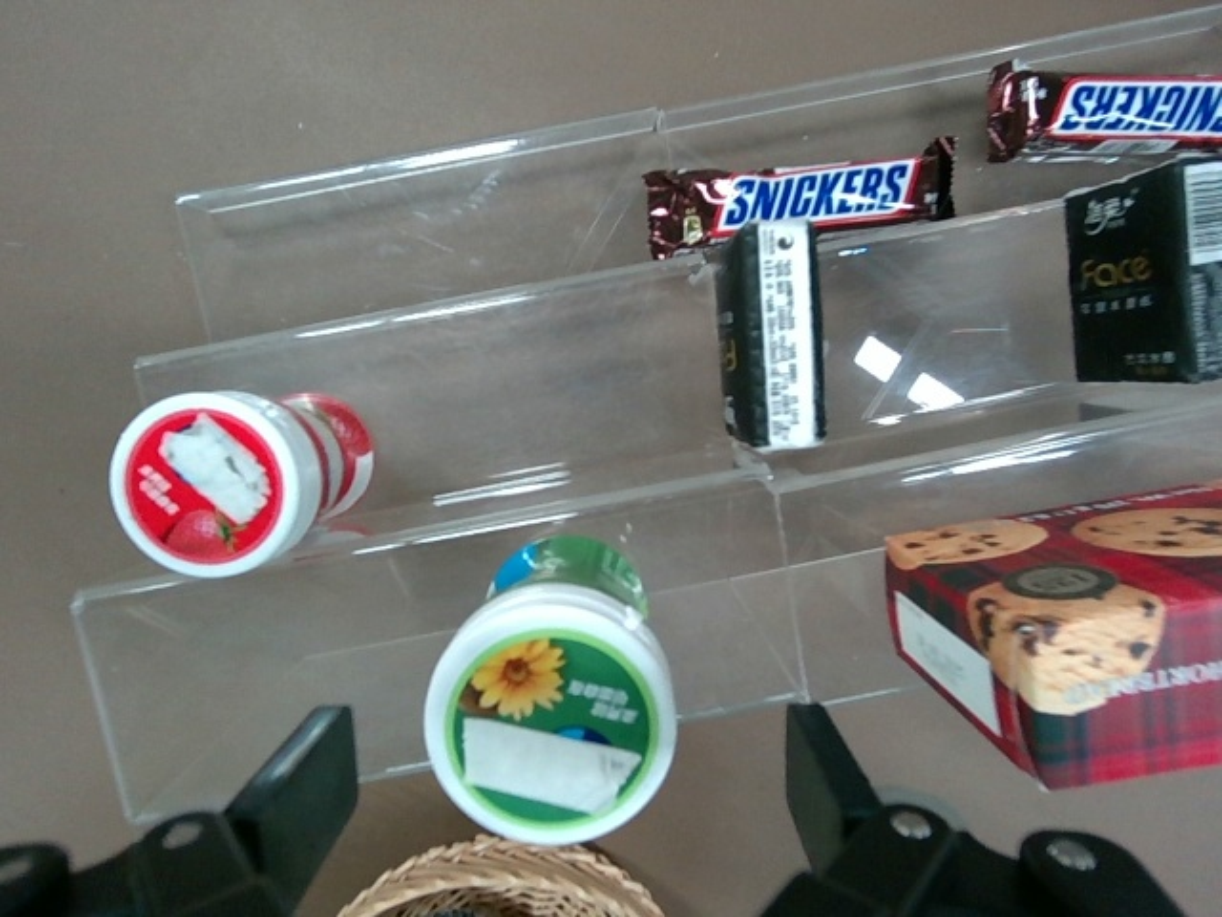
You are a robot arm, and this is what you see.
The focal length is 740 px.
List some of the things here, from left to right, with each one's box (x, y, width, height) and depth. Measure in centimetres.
clear acrylic tiered shelf: [73, 8, 1149, 813]; 37.6 cm
red white round container: [109, 392, 265, 185]; 21.0 cm
green white round container: [424, 535, 254, 309]; 15.5 cm
Snickers candy bar: [643, 138, 312, 122]; 33.4 cm
red cookie box: [886, 481, 336, 308]; 15.8 cm
Snickers candy bar: [987, 61, 235, 101]; 32.7 cm
black small box: [1064, 159, 158, 223]; 24.9 cm

